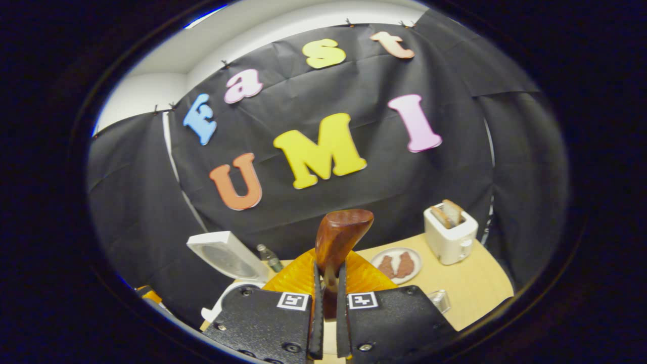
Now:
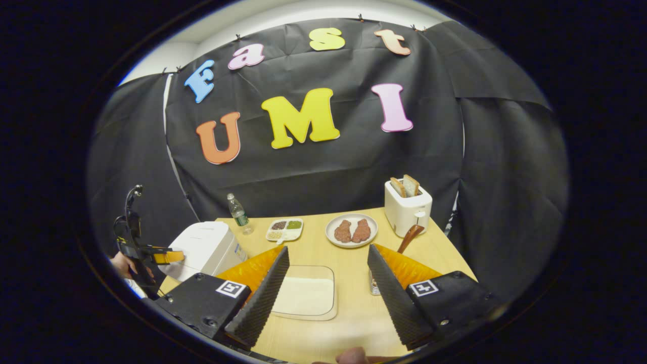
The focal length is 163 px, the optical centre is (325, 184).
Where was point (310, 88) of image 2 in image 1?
[323, 116]
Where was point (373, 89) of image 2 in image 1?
[390, 104]
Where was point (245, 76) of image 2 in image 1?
[247, 109]
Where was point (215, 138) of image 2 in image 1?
[232, 183]
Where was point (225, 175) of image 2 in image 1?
[251, 219]
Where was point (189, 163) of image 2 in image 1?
[211, 210]
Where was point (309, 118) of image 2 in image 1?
[330, 150]
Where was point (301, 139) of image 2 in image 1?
[325, 176]
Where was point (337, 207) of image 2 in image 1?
[374, 240]
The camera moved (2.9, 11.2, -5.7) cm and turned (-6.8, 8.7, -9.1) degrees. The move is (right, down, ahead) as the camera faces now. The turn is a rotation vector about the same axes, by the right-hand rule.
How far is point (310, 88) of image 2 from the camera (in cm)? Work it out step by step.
Match in image 1: (323, 116)
Lens distortion: too large to triangulate
Depth by eye ≈ 68.0 cm
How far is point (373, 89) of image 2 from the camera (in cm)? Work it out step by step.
Match in image 1: (390, 104)
Lens distortion: too large to triangulate
Depth by eye ≈ 67.2 cm
